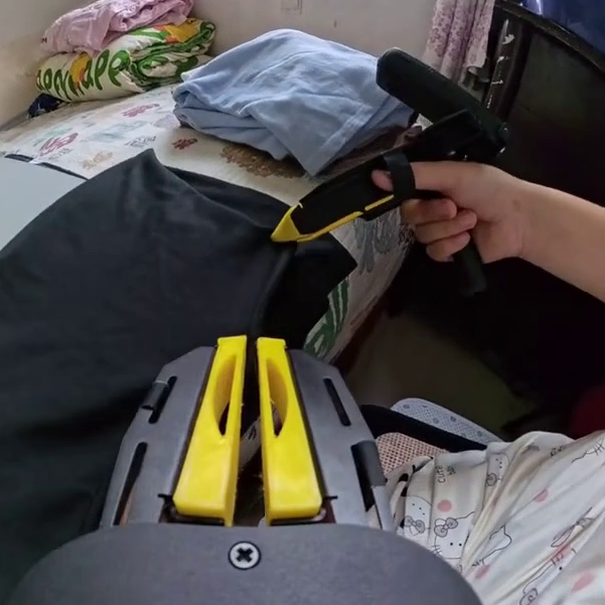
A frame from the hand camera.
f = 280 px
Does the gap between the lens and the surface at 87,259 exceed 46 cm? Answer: No
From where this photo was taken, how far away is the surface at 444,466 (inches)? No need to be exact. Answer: 11
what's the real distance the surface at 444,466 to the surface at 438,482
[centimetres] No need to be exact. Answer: 3
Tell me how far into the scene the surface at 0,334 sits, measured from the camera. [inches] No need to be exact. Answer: 9
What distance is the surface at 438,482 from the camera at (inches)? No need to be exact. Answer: 10
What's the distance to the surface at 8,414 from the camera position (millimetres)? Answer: 182
